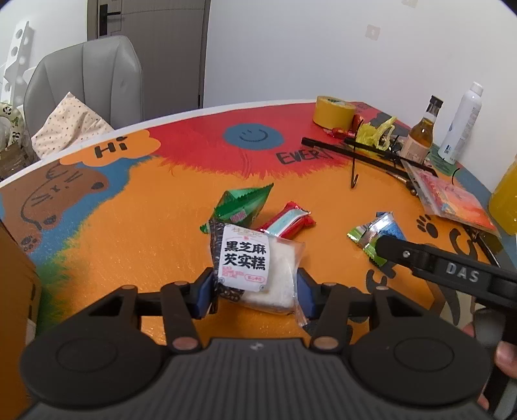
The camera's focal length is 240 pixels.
Prompt: Can you estimate how far the green packet at [242, 205] is from the grey chair at [84, 81]? Tell me briefly.
Response: 0.877 m

Prompt: how wide the black-lettered label at [249, 258] is? Tell me briefly.
Response: About 0.030 m across.

Prompt: how far away is the yellow tape roll at [333, 111] from the blue-and-green packet at [375, 231]
Tell me briefly.
Response: Straight line: 0.281 m.

Prompt: Please report the distance between the lens and the blue-and-green packet at [375, 231]. Answer in a sentence.
Response: It's roughly 0.211 m from the lens.

Prompt: What's the camera's distance to the yellow tape roll at [333, 111]? Answer in a sentence.
Response: Its depth is about 0.400 m.

Prompt: Estimate the distance that separates the black-lettered label at [249, 258] and the red packet at [288, 221]. Tell me briefly.
Response: Roughly 0.081 m.

